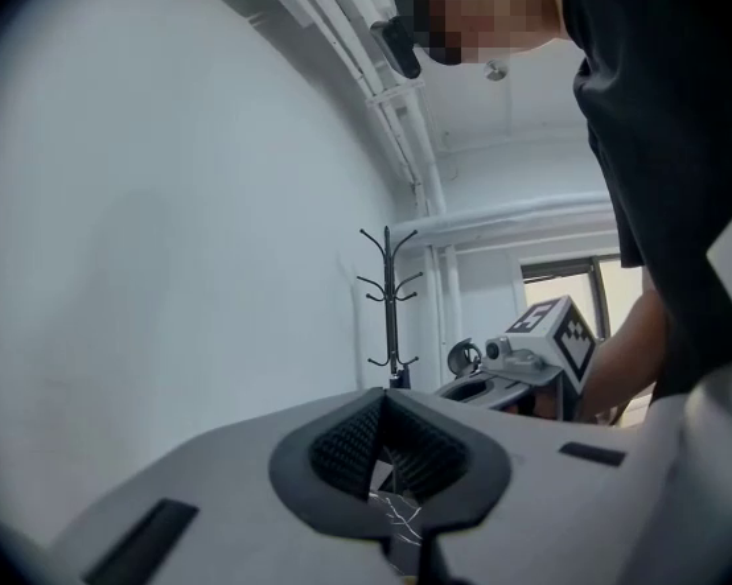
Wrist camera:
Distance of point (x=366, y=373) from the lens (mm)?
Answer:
~1193 mm.
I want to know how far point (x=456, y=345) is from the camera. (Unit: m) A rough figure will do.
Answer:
~1.00 m.
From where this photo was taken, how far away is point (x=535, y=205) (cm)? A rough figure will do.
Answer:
~111 cm.
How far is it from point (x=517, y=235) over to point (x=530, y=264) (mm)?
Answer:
~355 mm.
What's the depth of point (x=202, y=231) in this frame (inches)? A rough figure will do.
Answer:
~19 in.
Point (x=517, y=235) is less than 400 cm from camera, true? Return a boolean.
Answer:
True
